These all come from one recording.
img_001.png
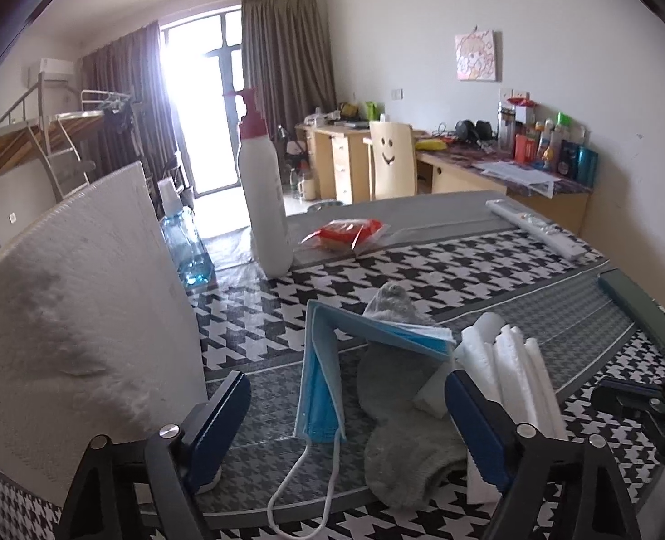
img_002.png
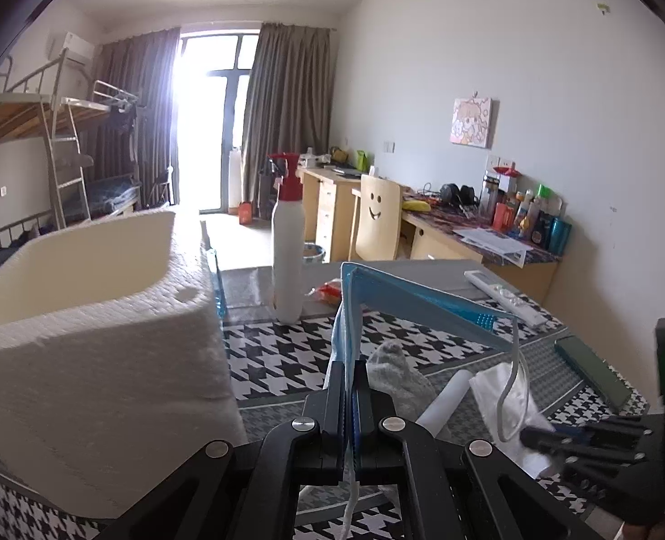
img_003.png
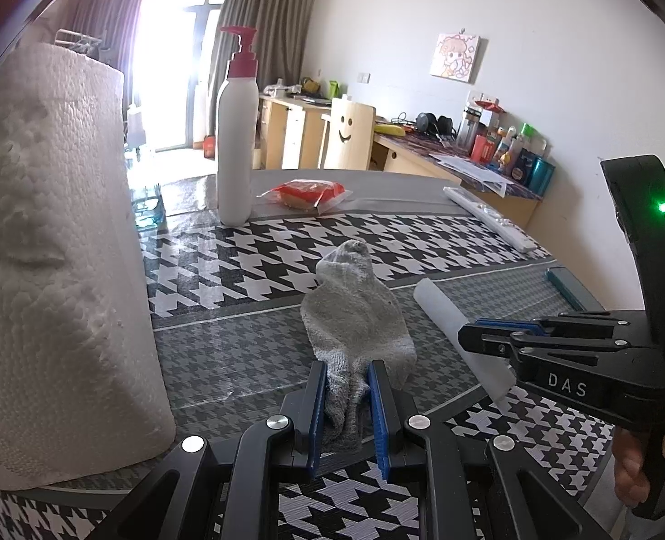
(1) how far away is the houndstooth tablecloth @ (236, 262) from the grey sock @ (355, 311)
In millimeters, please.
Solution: 116 millimetres.
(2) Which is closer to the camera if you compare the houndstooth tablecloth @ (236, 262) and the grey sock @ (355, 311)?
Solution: The grey sock.
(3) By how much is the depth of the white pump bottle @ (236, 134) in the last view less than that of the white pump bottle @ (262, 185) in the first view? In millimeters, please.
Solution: 33 millimetres.
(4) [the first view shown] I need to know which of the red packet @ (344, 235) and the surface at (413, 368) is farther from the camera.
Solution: The red packet @ (344, 235).
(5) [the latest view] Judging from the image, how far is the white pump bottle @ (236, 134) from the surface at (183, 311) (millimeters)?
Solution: 155 millimetres.
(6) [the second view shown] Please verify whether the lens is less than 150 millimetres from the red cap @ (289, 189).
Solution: No.
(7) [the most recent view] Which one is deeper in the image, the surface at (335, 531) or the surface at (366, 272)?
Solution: The surface at (366, 272).
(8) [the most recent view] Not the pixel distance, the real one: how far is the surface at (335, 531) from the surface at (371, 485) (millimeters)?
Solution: 30 millimetres.
